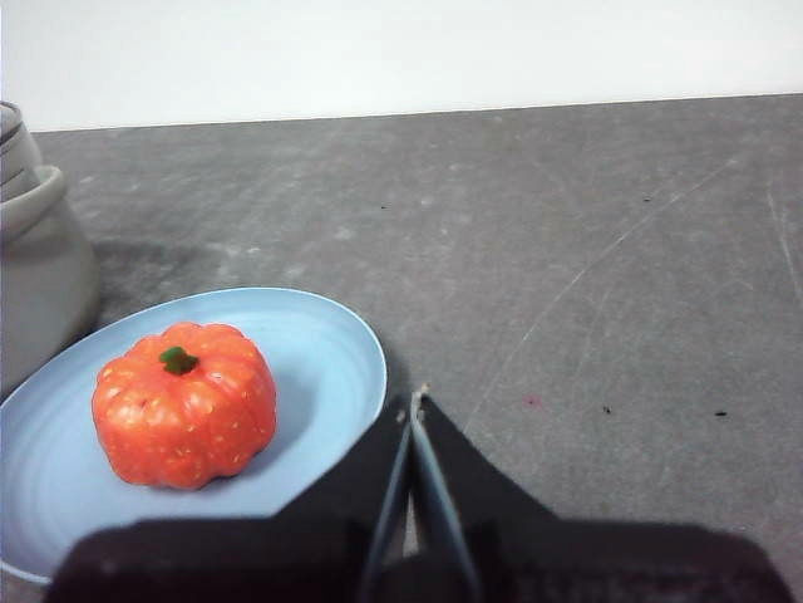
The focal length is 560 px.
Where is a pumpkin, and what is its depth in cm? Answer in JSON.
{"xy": [183, 405], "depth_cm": 23.9}
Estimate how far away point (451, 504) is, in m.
0.083
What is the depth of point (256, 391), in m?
0.259
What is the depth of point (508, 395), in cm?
30.0
